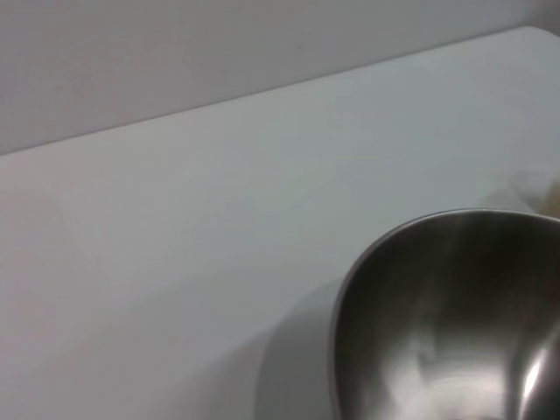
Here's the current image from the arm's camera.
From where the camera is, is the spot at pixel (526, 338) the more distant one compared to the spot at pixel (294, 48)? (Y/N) N
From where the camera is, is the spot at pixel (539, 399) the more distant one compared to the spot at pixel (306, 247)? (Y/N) N
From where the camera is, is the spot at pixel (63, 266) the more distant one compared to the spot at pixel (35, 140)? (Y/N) N
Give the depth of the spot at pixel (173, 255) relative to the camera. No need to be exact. Approx. 0.35 metres
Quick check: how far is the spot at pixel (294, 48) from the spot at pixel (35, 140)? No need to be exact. Approx. 0.25 metres
